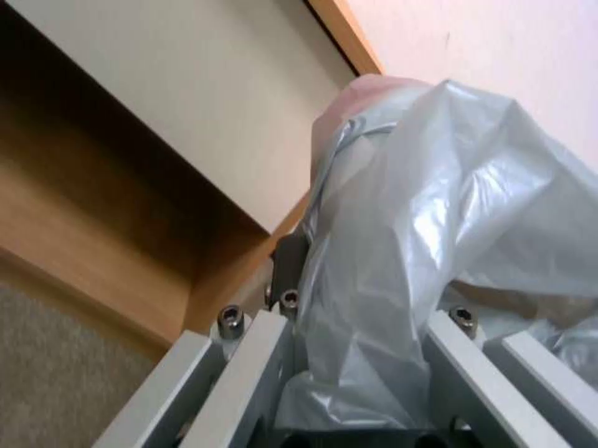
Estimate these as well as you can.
Prompt: depth from camera for pixel <283, 136>
In centimetres, please. Number only.
Response: 25.5

Prompt: Pixel <156, 168> and pixel <242, 247>: which is further from the camera?
Response: pixel <156, 168>

Prompt: How far is pixel <128, 338> from where the picture was taken, in centimetres? Number only.
Response: 42.4

Prompt: camera to pixel <355, 35> distance pls
In centimetres, please. Number only.
Response: 20.2

Prompt: Please tell me the depth of pixel <200, 282> as seen from the camera. In centimetres, please. Number only.
Response: 45.8

Prompt: Along the viewing direction, how far away is pixel <78, 318>, in centimetres? Number only.
Response: 40.6

Prompt: Distance of pixel <128, 338> relative to pixel <200, 282>, in centimetres? Number only.
Response: 11.2

